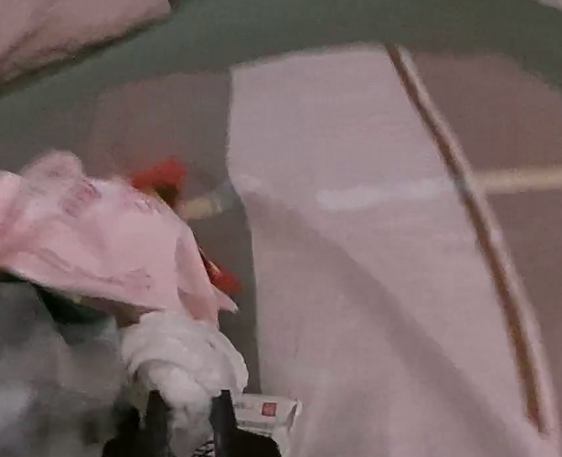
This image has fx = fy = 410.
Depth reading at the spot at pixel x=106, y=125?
about 0.337 m
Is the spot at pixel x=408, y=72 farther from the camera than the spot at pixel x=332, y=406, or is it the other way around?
the spot at pixel x=408, y=72
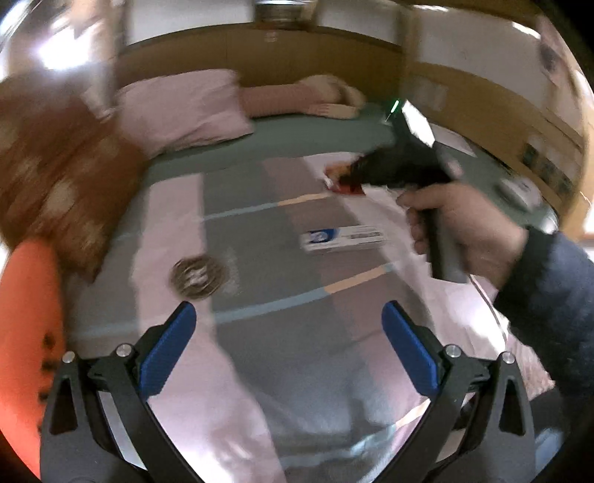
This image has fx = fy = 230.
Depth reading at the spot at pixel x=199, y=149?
about 0.638 m
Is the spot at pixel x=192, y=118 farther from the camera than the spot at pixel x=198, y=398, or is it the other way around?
the spot at pixel x=192, y=118
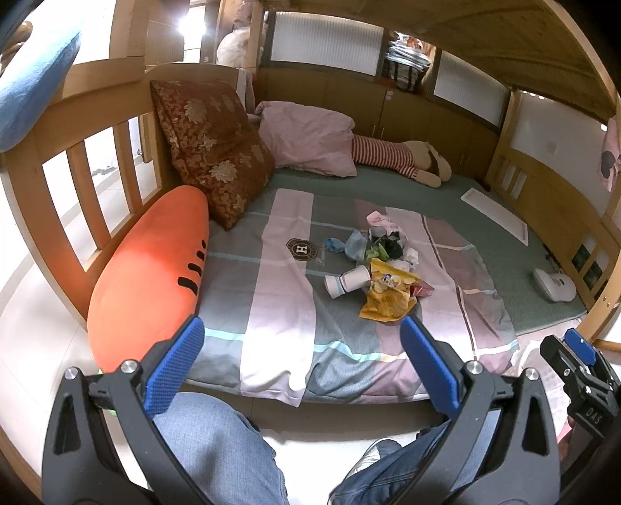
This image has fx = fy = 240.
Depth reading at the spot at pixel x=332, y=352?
about 0.385 m
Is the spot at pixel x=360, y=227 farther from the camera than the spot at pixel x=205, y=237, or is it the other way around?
the spot at pixel x=360, y=227
